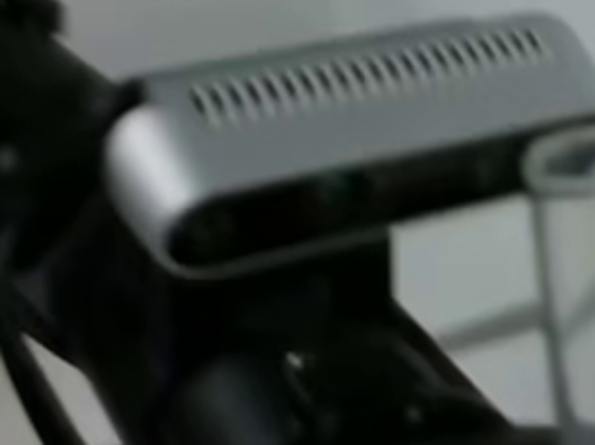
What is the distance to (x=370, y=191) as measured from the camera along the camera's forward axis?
8.66 inches

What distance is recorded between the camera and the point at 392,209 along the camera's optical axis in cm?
22.4

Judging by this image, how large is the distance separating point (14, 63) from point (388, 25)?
3.499 ft

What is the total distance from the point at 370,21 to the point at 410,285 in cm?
61.4

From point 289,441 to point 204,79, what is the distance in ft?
0.202

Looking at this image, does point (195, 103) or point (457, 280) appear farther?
point (457, 280)

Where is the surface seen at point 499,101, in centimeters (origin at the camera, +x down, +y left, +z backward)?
(-2.1, -3.4, -22.9)

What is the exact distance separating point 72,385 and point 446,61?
602mm

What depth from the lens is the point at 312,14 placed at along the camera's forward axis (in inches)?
58.82

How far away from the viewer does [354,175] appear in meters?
0.217

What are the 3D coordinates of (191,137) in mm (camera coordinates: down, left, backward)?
(-13, 16, -211)

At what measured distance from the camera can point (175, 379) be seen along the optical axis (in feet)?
0.840

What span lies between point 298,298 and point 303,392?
2.4 cm

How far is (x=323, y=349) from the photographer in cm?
24.6

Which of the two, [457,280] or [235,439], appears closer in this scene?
[235,439]

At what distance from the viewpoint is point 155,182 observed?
0.210 meters

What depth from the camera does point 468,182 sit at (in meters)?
0.227

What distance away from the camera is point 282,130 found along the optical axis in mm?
216

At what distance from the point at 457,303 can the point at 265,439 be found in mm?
608

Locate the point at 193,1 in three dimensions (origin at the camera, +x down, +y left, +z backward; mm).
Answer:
(-233, 109, -1442)
